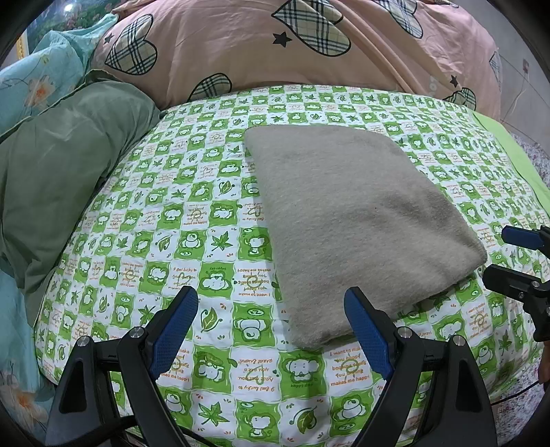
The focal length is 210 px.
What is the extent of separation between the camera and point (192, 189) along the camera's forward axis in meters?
0.30

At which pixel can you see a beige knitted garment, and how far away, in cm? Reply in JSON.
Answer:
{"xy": [354, 220], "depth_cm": 18.1}

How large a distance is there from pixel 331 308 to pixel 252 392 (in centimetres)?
9.8

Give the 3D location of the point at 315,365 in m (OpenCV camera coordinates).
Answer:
(0.038, 0.114, 0.151)

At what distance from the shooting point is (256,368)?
15.4cm

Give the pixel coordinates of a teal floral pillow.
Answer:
[38, 83]

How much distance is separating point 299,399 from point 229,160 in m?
0.34

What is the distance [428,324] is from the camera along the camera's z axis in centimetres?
15.5

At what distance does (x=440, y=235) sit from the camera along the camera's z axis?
177 mm

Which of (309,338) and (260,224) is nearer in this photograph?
(309,338)

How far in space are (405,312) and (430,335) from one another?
1.66 inches

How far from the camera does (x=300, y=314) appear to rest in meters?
0.15

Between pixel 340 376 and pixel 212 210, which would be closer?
pixel 340 376

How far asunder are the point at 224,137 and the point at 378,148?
10.69 inches

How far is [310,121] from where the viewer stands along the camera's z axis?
0.38m

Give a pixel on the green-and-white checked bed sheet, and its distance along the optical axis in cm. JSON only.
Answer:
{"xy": [193, 241], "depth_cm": 24.8}

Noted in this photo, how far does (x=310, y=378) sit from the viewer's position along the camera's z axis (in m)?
0.14

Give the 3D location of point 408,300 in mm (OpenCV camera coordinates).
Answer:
(121, 61, 149)

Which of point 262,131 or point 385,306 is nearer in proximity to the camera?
point 385,306

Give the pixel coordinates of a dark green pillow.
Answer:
(58, 179)

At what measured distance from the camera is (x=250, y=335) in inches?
6.82
